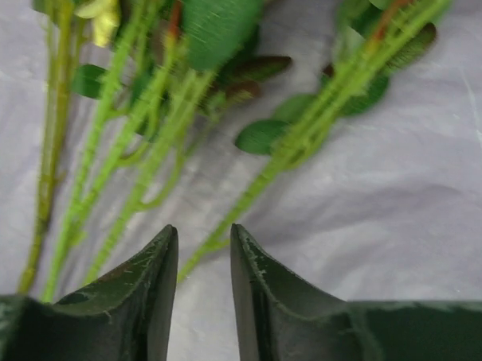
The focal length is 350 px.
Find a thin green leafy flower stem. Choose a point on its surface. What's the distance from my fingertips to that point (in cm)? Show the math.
Where the fingertips would meet: pixel (203, 231), depth ~ 14.9 cm
Thin green leafy flower stem: pixel (363, 65), depth ~ 15.1 cm
Ahead = object depth - fingertip depth = 15.1 - 14.9 = 0.2 cm
Right of the fingertips ~ 7.0 cm
Down from the fingertips ~ -7.3 cm
Straight-line distance = sqrt(ahead**2 + right**2 + down**2) = sqrt(0.2**2 + 7.0**2 + (-7.3)**2) = 10.1 cm
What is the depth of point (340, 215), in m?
0.172
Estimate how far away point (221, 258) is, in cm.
18.5
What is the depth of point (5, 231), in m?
0.216
